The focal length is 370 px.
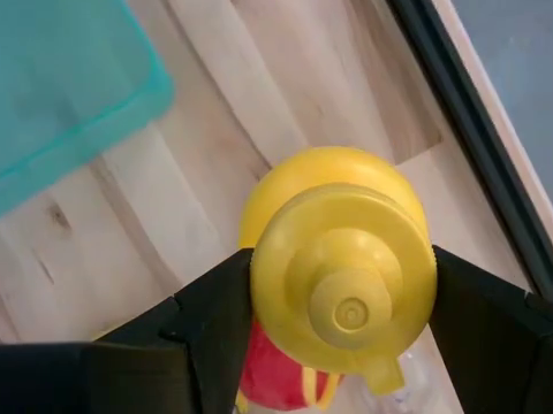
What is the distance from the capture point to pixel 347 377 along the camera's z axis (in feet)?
0.91

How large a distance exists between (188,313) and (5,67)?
0.950 ft

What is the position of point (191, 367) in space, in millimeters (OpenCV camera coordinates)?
(-13, 26, 62)

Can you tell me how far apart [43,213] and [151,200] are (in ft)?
0.25

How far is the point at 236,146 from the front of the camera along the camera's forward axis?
27.0 centimetres

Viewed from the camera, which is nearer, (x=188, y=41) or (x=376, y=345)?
(x=376, y=345)

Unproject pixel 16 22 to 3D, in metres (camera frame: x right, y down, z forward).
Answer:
(-0.177, -0.127, 0.270)

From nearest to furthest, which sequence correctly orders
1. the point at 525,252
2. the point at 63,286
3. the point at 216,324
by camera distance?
the point at 216,324, the point at 525,252, the point at 63,286

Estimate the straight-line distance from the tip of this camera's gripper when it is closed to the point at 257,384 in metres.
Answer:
0.13

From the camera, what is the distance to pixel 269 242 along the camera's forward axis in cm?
9.2

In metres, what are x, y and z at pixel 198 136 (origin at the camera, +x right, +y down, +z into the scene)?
(-0.054, -0.050, 0.270)

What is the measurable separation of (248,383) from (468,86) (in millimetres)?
234

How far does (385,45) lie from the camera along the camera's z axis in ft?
0.86

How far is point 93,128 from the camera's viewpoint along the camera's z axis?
0.27 metres

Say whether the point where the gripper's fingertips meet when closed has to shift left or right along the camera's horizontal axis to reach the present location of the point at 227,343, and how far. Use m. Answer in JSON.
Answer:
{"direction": "left", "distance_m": 0.031}

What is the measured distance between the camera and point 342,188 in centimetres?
9.0

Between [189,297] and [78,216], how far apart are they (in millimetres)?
236

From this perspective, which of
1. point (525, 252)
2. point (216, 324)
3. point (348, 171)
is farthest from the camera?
point (525, 252)

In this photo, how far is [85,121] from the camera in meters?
0.27

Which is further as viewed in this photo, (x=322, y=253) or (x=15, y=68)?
(x=15, y=68)

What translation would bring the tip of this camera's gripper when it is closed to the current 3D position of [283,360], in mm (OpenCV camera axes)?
(-16, 64, 92)

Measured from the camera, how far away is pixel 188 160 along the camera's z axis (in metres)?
0.27

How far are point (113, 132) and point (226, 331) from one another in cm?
23.4

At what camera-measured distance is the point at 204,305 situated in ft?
0.23

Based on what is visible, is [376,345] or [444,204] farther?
[444,204]

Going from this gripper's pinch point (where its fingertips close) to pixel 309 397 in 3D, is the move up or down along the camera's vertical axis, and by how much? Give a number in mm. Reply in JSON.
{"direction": "down", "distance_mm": 86}

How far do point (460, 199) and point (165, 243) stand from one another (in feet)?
0.71
